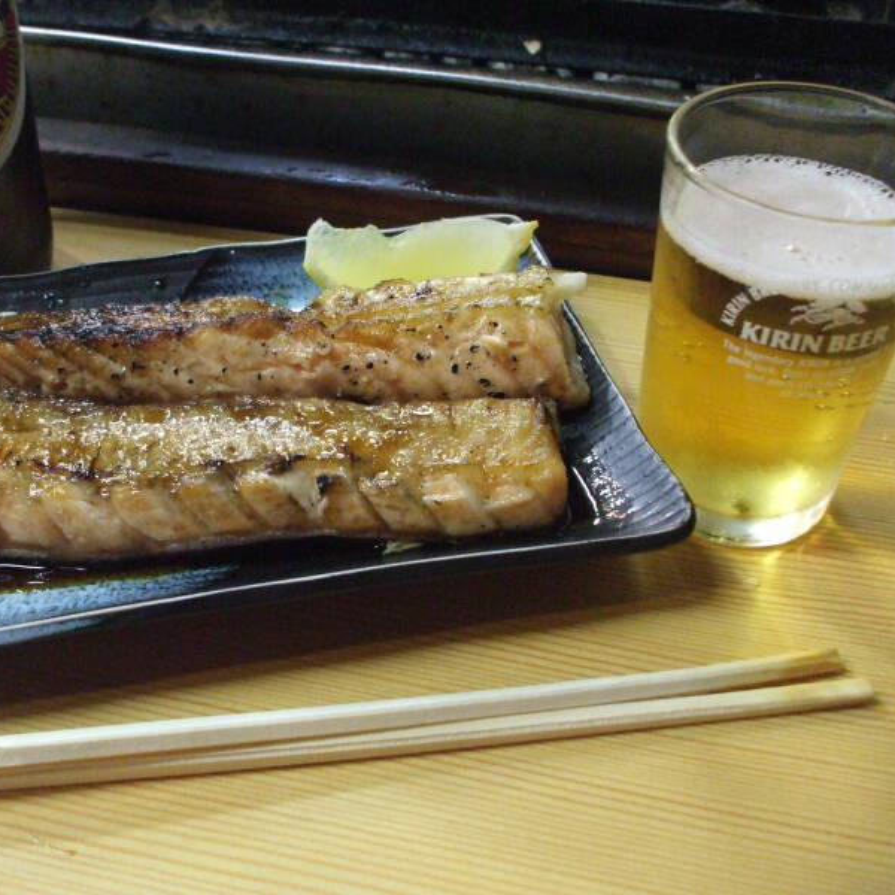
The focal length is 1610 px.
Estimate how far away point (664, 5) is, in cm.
52.4
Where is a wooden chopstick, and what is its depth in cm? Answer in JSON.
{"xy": [321, 718], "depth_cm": 33.1}
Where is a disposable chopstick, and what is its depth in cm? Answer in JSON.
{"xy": [412, 739], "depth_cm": 33.2}
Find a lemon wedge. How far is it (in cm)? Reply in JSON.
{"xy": [412, 251], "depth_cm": 42.4}
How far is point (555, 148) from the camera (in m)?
0.475
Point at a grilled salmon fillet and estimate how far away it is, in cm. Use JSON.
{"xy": [173, 472], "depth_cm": 35.8}
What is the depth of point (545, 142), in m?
0.475
